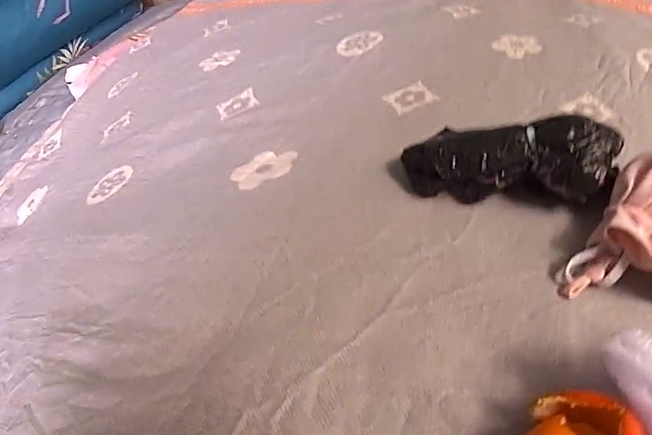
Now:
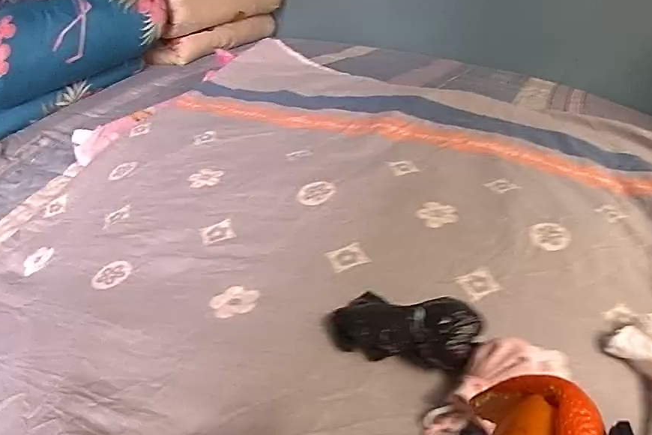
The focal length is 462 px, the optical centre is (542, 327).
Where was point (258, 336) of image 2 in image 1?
[299, 199]
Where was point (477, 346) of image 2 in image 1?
[618, 170]
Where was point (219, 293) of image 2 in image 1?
[243, 164]
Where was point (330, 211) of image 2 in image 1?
[379, 57]
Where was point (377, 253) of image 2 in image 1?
[448, 90]
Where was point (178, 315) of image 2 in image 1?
[189, 200]
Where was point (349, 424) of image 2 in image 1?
[446, 292]
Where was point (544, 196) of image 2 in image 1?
[636, 28]
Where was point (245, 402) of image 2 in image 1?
[283, 286]
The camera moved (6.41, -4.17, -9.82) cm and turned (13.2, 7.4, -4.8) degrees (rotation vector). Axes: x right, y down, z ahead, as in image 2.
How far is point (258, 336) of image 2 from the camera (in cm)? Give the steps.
Same point in image 1: (299, 199)
Lens distortion: too large to triangulate
Estimated depth ~ 32.9 cm
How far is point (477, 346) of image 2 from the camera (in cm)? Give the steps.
Same point in image 1: (618, 170)
Lens distortion: too large to triangulate
Estimated depth ~ 34.3 cm
